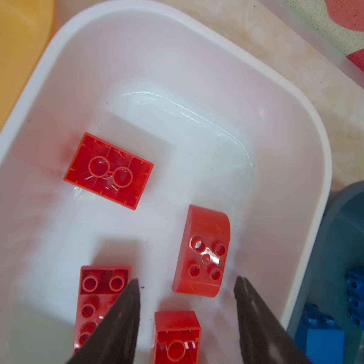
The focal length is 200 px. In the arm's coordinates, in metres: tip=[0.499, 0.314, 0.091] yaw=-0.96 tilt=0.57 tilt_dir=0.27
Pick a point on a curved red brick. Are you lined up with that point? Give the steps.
Curved red brick: at (203, 252)
Spot straight below the gripper: (166, 248)
Error right in the picture ≈ 0.025 m
Error up in the picture ≈ 0.001 m
Picture right, in the arm's axes = (cos(yaw), sin(yaw)) = (cos(-0.96), sin(-0.96)) = (0.574, -0.819)
Picture up, in the arm's axes = (-sin(yaw), cos(yaw)) = (0.819, 0.574)
Move = error right × picture right + error up × picture up = 0.025 × (0.574, -0.819) + 0.001 × (0.819, 0.574) = (0.015, -0.020) m
Goal = tip + move = (0.499, 0.314) + (0.015, -0.020) = (0.514, 0.294) m
Distance to move = √(0.015² + (-0.020)²) = 0.025 m
Lined up (within 0.02 m)? 0.025 ≥ 0.02, so no
